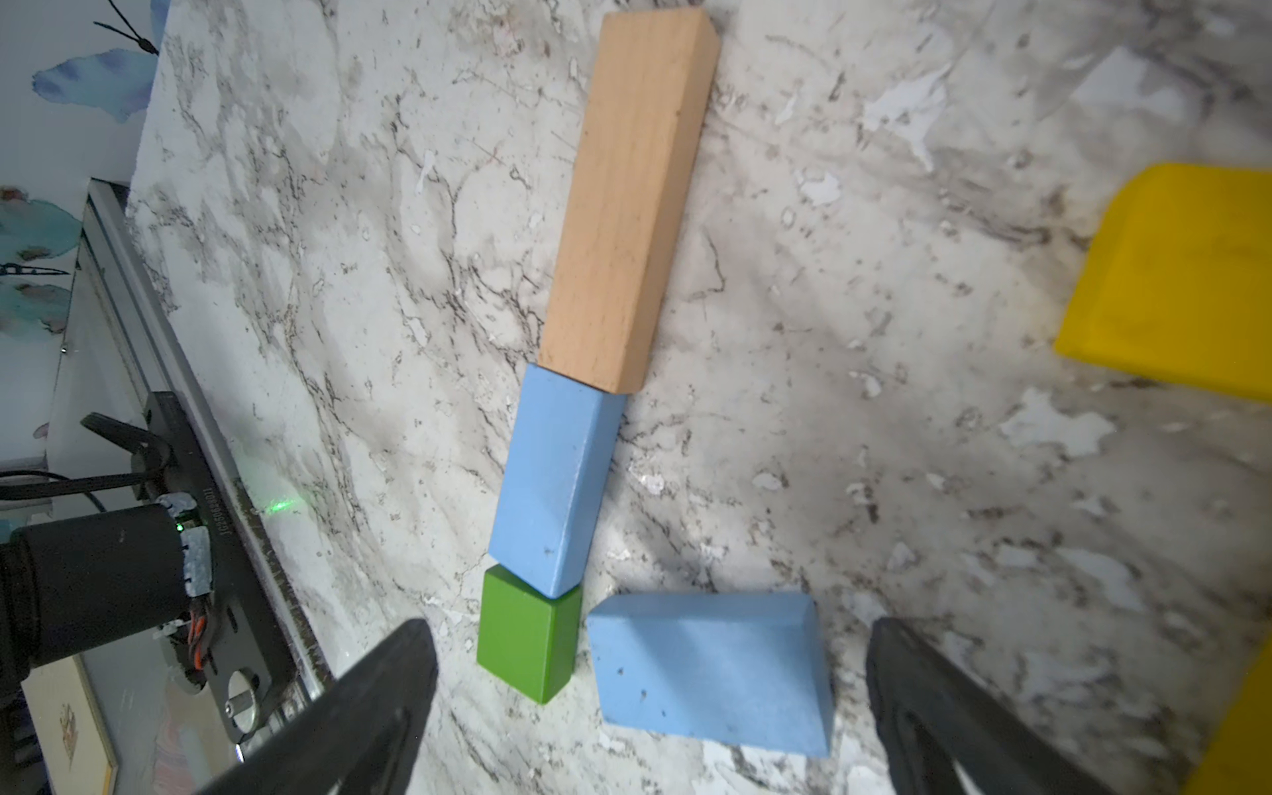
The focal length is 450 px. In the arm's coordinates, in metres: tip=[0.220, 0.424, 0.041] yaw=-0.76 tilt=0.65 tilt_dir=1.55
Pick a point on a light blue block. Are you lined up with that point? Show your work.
Light blue block: pixel (555, 483)
Where the gripper would land if lowered straight down: (679, 607)
Gap right in the picture ~ -0.038 m
Gap up in the picture ~ 0.026 m
Picture right, in the arm's axes = (cos(yaw), sin(yaw)) = (cos(-0.76), sin(-0.76)) = (0.725, -0.689)
Picture up, in the arm's axes = (-sin(yaw), cos(yaw)) = (0.689, 0.725)
Move = gap right * picture right + gap up * picture up = -0.038 * (0.725, -0.689) + 0.026 * (0.689, 0.725) = (-0.010, 0.045) m
Goal = tip + move = (0.220, 0.424) + (-0.010, 0.045) = (0.210, 0.469) m
Distance to move = sqrt((-0.010)**2 + 0.045**2) = 0.046 m
Lined up (within 0.02 m)? 0.046 >= 0.02, so no
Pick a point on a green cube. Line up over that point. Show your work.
Green cube: pixel (527, 639)
Where the gripper would land if lowered straight down: (679, 607)
Gap right in the picture ~ -0.050 m
Gap up in the picture ~ -0.020 m
Picture right, in the arm's axes = (cos(yaw), sin(yaw)) = (cos(-0.76), sin(-0.76)) = (0.725, -0.689)
Picture up, in the arm's axes = (-sin(yaw), cos(yaw)) = (0.689, 0.725)
Move = gap right * picture right + gap up * picture up = -0.050 * (0.725, -0.689) + (-0.020) * (0.689, 0.725) = (-0.050, 0.020) m
Goal = tip + move = (0.220, 0.424) + (-0.050, 0.020) = (0.170, 0.444) m
Distance to move = sqrt((-0.050)**2 + 0.020**2) = 0.054 m
Lined up already (within 0.02 m)? 0.054 >= 0.02, so no
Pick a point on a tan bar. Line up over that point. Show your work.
Tan bar: pixel (629, 199)
Where the gripper would land if lowered straight down: (679, 607)
Gap right in the picture ~ -0.012 m
Gap up in the picture ~ 0.097 m
Picture right, in the arm's axes = (cos(yaw), sin(yaw)) = (cos(-0.76), sin(-0.76)) = (0.725, -0.689)
Picture up, in the arm's axes = (-sin(yaw), cos(yaw)) = (0.689, 0.725)
Move = gap right * picture right + gap up * picture up = -0.012 * (0.725, -0.689) + 0.097 * (0.689, 0.725) = (0.058, 0.079) m
Goal = tip + move = (0.220, 0.424) + (0.058, 0.079) = (0.278, 0.503) m
Distance to move = sqrt(0.058**2 + 0.079**2) = 0.098 m
Lined up already (within 0.02 m)? 0.098 >= 0.02, so no
